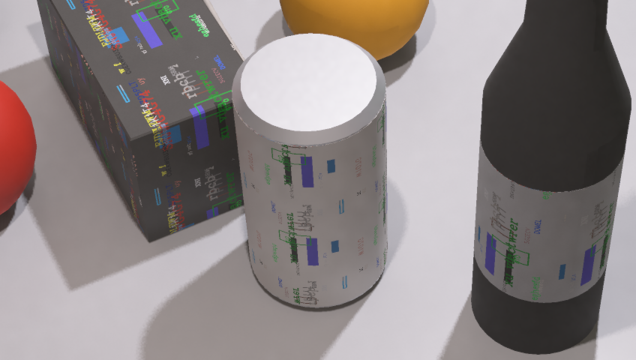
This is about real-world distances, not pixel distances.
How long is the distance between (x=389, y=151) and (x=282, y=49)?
0.457 ft

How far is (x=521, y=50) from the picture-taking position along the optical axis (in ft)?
2.06

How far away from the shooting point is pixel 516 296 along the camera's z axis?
28.08 inches

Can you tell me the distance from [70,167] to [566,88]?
303 mm

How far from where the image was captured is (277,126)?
67.5 centimetres

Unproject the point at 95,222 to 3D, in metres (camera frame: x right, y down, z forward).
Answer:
(-0.110, 0.021, 0.803)

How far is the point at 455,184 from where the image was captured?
810 mm

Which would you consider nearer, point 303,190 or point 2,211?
point 303,190

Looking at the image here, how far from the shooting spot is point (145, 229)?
2.587ft

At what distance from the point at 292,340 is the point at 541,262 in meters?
0.13

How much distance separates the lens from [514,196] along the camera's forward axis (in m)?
0.67

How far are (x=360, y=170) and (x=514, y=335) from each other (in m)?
0.11

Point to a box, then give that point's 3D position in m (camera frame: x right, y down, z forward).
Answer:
(153,102), at (-0.076, -0.036, 0.751)

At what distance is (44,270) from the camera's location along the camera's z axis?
0.79 meters

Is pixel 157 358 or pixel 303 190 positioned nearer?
pixel 303 190

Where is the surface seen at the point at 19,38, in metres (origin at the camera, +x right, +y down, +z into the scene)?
(-0.164, -0.078, 0.890)

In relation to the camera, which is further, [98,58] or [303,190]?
[98,58]

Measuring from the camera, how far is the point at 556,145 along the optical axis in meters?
0.64
